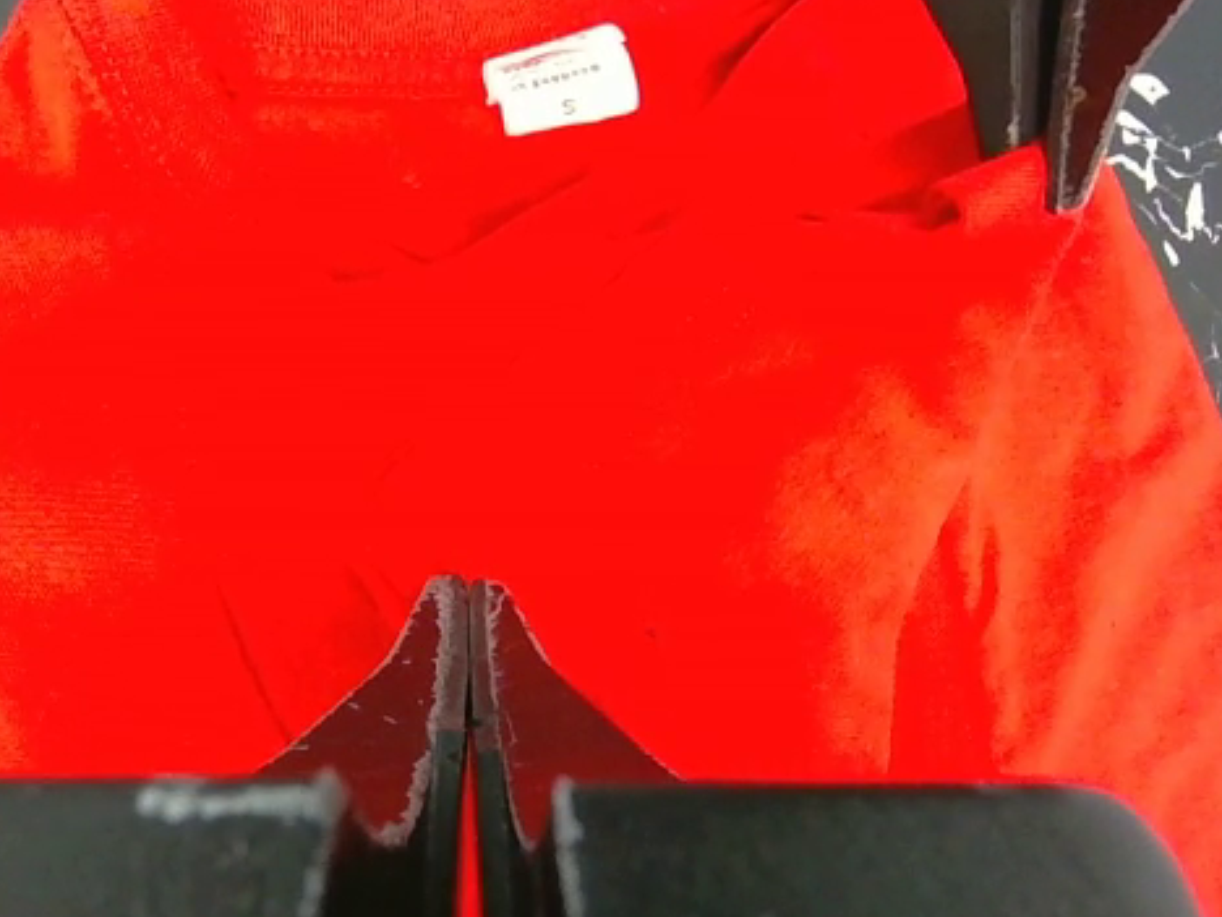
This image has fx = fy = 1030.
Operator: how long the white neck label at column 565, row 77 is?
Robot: Maybe 3 centimeters.
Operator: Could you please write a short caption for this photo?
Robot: Robot grippers at work on a bright red garment.
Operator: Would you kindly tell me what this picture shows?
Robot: It shows a red garment with a white tag at its neckline, with one dark gripper pinching the fabric at the upper right and another gripper in the foreground.
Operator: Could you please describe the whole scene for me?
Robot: A bright red garment fills most of the view, lying on a dark surface with white marks that shows at the right edge. A white tag with printing on it is attached near the neckline at the top. A dark gripper with its tips together reaches in from the bottom, while another at the upper right holds part of the fabric.
